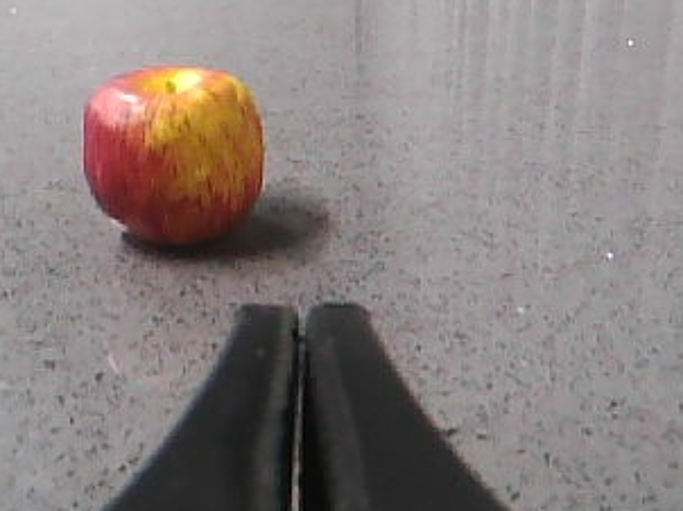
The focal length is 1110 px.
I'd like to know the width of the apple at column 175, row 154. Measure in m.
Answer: 0.07 m
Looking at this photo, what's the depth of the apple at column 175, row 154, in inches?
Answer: 16 in
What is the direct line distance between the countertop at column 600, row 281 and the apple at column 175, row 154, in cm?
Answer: 16 cm
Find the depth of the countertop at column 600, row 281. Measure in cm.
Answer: 41 cm
